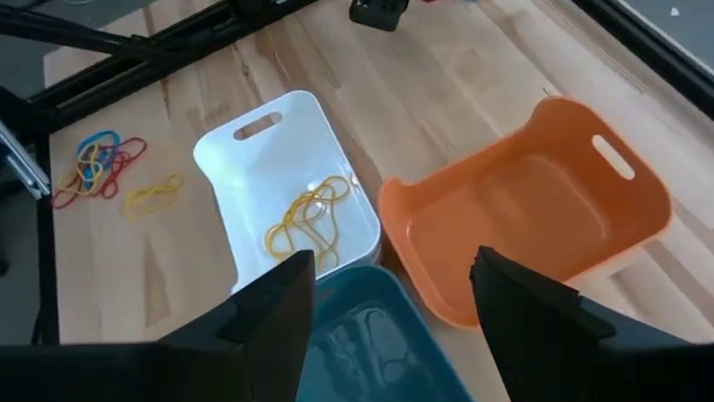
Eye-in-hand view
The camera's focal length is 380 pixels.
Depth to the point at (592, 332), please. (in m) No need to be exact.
0.06 m from the camera.
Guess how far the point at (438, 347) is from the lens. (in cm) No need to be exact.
About 28 cm.
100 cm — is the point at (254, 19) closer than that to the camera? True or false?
true
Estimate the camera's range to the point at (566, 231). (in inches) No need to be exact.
14 in from the camera.
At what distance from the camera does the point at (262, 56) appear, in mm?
Close to 545 mm.
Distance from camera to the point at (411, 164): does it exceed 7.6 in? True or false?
true
